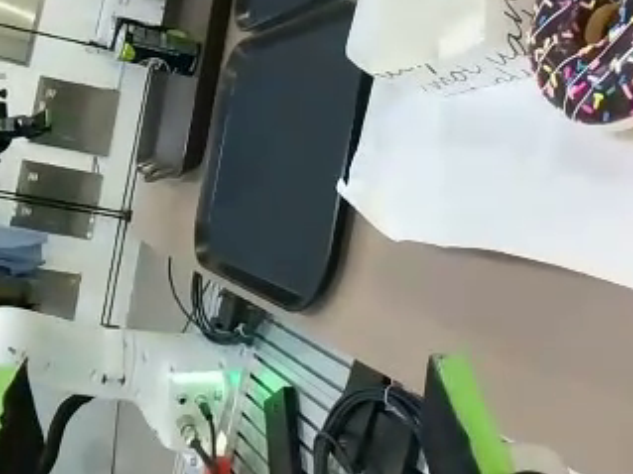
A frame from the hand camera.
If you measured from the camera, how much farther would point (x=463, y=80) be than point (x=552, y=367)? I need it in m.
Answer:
Approximately 0.053 m.
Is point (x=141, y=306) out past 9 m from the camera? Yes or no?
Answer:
No.
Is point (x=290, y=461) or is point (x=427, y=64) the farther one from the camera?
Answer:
Point (x=290, y=461).
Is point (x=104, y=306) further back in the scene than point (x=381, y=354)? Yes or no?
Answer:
Yes.
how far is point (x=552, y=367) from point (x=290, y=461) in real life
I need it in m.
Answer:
Approximately 0.581 m.
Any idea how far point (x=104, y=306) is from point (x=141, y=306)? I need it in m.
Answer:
Approximately 0.333 m.
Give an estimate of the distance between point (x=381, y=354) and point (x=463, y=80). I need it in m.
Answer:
Approximately 0.190 m.
